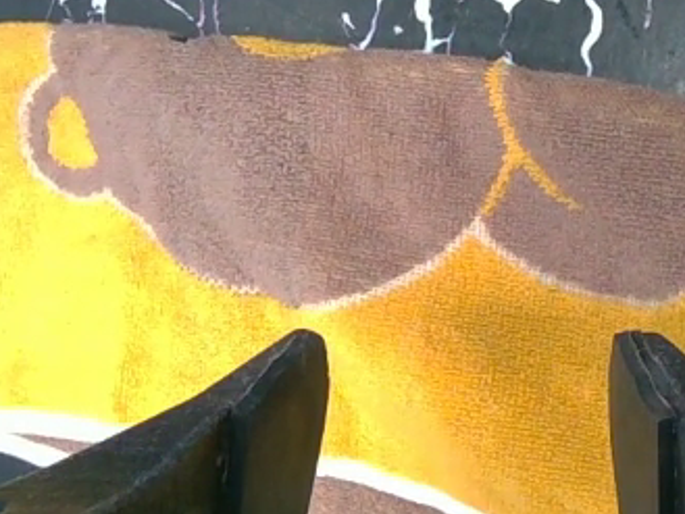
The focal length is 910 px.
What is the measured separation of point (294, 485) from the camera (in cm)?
12.9

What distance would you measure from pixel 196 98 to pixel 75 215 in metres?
0.05

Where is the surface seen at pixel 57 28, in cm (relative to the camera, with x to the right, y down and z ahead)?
(-7.9, -6.5, 27.5)

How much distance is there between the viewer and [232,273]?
0.25 meters

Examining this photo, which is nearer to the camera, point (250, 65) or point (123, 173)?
point (250, 65)

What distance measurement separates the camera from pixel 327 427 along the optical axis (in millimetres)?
240

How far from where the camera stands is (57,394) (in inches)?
11.09

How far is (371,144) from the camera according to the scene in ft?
0.73

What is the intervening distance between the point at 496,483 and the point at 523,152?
0.08 m

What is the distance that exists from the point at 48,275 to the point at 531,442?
0.15 metres

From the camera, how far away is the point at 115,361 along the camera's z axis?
0.27 metres

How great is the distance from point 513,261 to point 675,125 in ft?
0.16

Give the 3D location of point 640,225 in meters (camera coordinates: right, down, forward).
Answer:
(0.064, -0.007, 0.188)

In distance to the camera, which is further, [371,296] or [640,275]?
[371,296]

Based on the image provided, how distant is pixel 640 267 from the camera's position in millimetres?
188

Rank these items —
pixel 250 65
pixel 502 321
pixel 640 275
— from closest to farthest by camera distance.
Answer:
pixel 640 275 → pixel 502 321 → pixel 250 65

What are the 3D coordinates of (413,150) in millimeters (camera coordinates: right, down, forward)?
(18, -26, 218)

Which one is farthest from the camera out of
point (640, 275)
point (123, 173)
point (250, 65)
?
point (123, 173)

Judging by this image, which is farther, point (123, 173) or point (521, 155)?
point (123, 173)

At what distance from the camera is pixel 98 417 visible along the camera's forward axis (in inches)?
10.74

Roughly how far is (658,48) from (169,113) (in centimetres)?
13.1

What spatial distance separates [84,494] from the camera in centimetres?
8.5

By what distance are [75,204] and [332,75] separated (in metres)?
0.09
